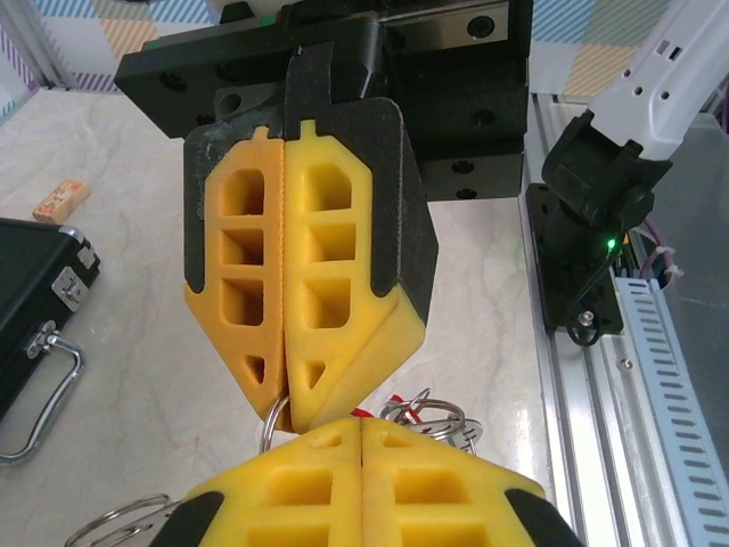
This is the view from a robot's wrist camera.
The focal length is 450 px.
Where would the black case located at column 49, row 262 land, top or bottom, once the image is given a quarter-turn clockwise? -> Top.
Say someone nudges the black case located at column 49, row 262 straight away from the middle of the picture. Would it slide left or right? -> Left.
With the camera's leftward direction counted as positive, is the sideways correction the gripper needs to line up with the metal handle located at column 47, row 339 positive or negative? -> Positive.
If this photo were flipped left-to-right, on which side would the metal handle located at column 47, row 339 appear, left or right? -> Right.
